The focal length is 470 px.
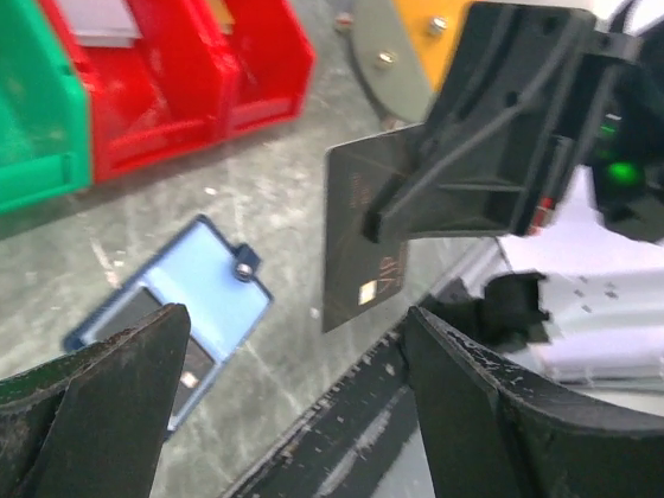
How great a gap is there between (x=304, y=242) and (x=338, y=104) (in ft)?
0.69

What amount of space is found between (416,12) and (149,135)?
384 millimetres

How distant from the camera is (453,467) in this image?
104 millimetres

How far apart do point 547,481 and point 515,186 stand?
17.1cm

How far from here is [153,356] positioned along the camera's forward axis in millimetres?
120

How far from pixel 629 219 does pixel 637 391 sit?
0.62 metres

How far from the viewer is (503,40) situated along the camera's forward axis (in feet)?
0.69

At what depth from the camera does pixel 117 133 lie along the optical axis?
1.187 feet

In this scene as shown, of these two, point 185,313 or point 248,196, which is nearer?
point 185,313

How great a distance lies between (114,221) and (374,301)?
0.748 ft

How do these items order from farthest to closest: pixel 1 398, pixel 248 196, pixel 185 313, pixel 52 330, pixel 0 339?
pixel 248 196 > pixel 52 330 > pixel 0 339 > pixel 185 313 > pixel 1 398

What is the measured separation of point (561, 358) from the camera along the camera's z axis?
0.86m

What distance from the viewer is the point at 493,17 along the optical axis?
0.686 ft

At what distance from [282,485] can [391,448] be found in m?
0.15

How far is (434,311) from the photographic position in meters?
0.61

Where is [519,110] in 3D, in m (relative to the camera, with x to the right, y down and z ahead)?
(0.080, -0.058, 0.200)

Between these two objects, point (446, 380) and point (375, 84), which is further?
point (375, 84)

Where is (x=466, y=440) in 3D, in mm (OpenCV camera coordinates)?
(28, 39, 95)

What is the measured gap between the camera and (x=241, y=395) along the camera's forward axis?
387mm

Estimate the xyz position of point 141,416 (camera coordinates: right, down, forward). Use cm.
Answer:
(-4.7, 4.2, 11.2)

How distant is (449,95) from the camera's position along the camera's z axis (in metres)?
0.21

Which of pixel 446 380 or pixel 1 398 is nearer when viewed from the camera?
pixel 1 398

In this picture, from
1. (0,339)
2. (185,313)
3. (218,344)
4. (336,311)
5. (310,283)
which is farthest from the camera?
(310,283)
